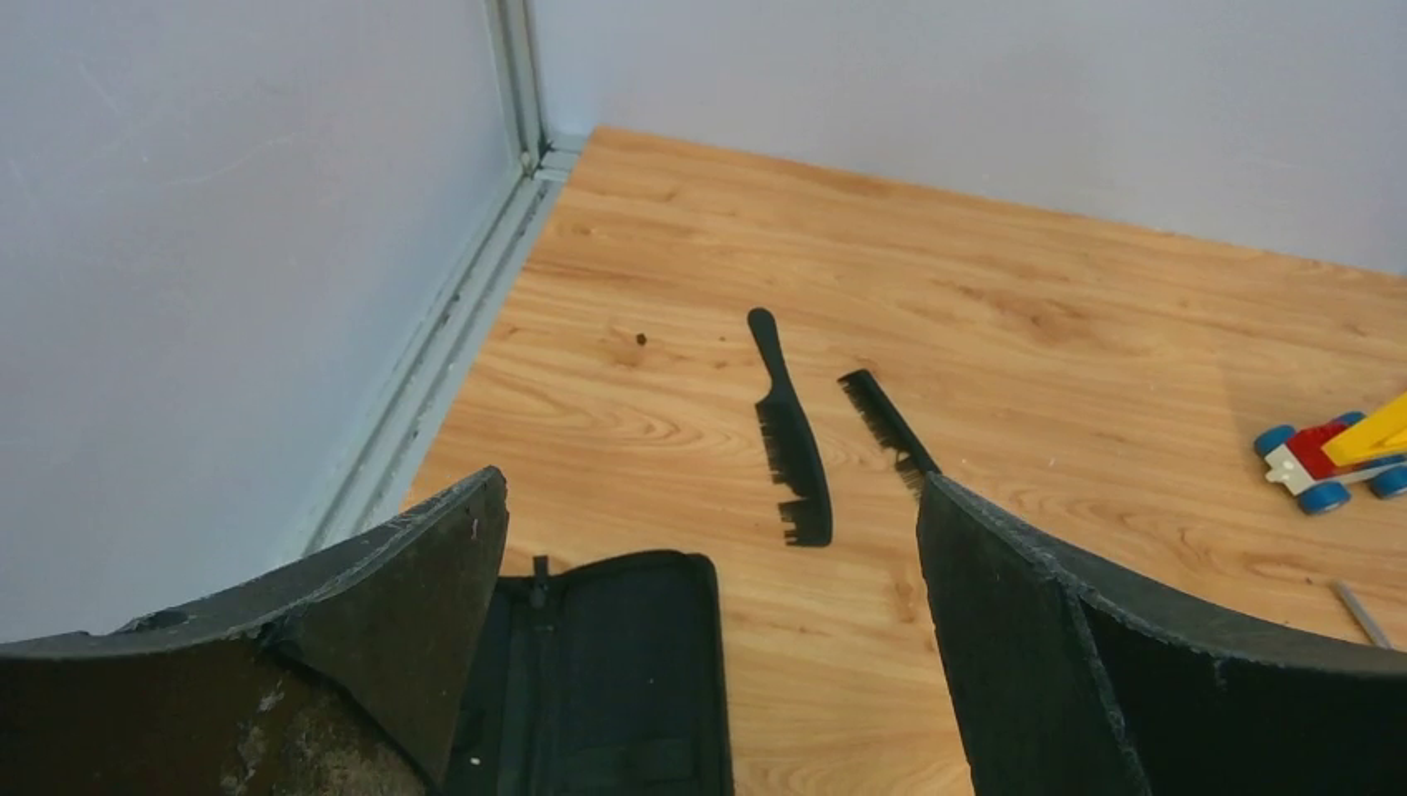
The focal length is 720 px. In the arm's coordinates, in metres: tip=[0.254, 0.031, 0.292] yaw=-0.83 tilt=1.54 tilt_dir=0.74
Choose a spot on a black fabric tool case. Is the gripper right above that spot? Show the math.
Black fabric tool case: pixel (593, 708)
Where the gripper would land: (679, 748)
Error right in the picture ≈ -0.046 m
Error up in the picture ≈ 0.021 m
Picture right, in the arm's axes = (cos(yaw), sin(yaw)) = (cos(-0.83), sin(-0.83)) = (0.675, -0.738)
Picture up, in the arm's axes = (-sin(yaw), cos(yaw)) = (0.738, 0.675)
Move = error right · picture right + error up · picture up = -0.046 · (0.675, -0.738) + 0.021 · (0.738, 0.675) = (-0.016, 0.048) m
New position = tip + move = (0.254, 0.031) + (-0.016, 0.048) = (0.238, 0.079) m
Length of the move = √((-0.016)² + 0.048²) = 0.051 m
Lined up (within 0.02 m)? 0.051 ≥ 0.02, so no
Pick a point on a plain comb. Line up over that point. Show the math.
Plain comb: pixel (788, 440)
Where the gripper would land: (679, 748)
Error right in the picture ≈ 0.069 m
Error up in the picture ≈ 0.208 m
Picture right, in the arm's axes = (cos(yaw), sin(yaw)) = (cos(-0.83), sin(-0.83)) = (0.675, -0.738)
Picture up, in the arm's axes = (-sin(yaw), cos(yaw)) = (0.738, 0.675)
Move = error right · picture right + error up · picture up = 0.069 · (0.675, -0.738) + 0.208 · (0.738, 0.675) = (0.200, 0.089) m
New position = tip + move = (0.254, 0.031) + (0.200, 0.089) = (0.454, 0.120) m
Length of the move = √(0.200² + 0.089²) = 0.219 m
Already lined up (within 0.02 m)? 0.219 ≥ 0.02, so no
